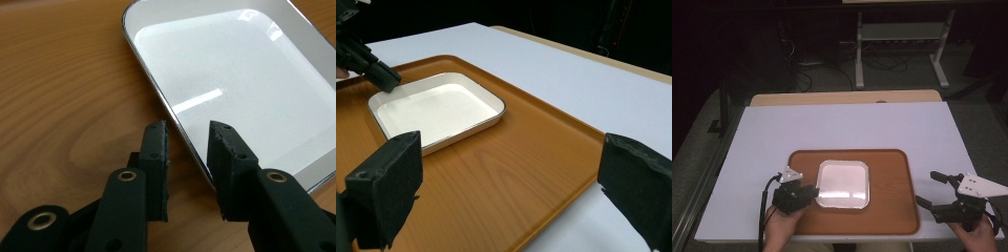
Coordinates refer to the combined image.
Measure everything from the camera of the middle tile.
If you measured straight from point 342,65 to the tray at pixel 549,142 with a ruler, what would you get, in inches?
11in.
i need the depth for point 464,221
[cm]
19cm.
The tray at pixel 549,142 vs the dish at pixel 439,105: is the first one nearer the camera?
Yes.
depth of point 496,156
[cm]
25cm.
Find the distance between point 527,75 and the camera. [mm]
427mm.
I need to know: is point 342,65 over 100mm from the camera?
Yes.
